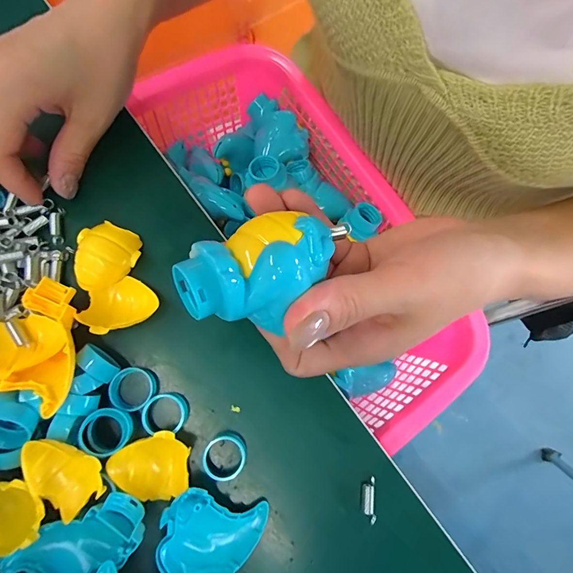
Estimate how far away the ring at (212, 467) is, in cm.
22.3
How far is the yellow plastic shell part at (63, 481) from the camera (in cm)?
19.8
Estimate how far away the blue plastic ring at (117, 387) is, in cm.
22.6
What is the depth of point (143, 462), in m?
0.207
